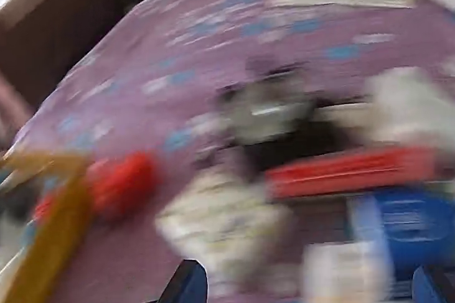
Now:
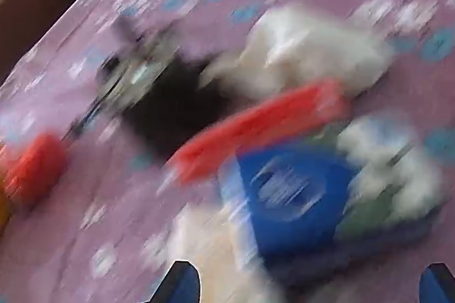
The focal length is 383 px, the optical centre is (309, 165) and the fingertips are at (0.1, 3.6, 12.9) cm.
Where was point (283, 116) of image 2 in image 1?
[398, 161]
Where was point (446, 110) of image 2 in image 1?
out of view
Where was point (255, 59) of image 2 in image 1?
[376, 110]
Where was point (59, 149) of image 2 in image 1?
[153, 166]
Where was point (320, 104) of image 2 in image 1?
[432, 155]
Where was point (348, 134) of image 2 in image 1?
out of view
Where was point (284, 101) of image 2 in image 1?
[399, 149]
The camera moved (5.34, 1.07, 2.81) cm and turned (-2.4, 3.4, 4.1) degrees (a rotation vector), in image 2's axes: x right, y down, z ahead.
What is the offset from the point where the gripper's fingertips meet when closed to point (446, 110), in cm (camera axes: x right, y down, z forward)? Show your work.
Match in image 1: out of view, so can't triangulate
Depth ≈ 18.2 cm
Right of the camera ≈ 6.9 cm
Down from the camera ≈ -2.8 cm
From the fingertips = (right, down, depth) − fingertips = (6.9, -2.8, 18.2) − (0.1, 3.6, 12.9) = (6.8, -6.4, 5.3) cm
Is that point where the fingertips would close? no
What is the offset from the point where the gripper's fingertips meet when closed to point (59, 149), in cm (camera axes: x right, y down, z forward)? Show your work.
Match in image 1: (153, 166)
Lens distortion: too large to triangulate
Depth ≈ 24.9 cm
Right of the camera ≈ -19.2 cm
Down from the camera ≈ -1.3 cm
From the fingertips = (right, down, depth) − fingertips = (-19.2, -1.3, 24.9) − (0.1, 3.6, 12.9) = (-19.3, -4.9, 12.0) cm
Is that point where the fingertips would close? no
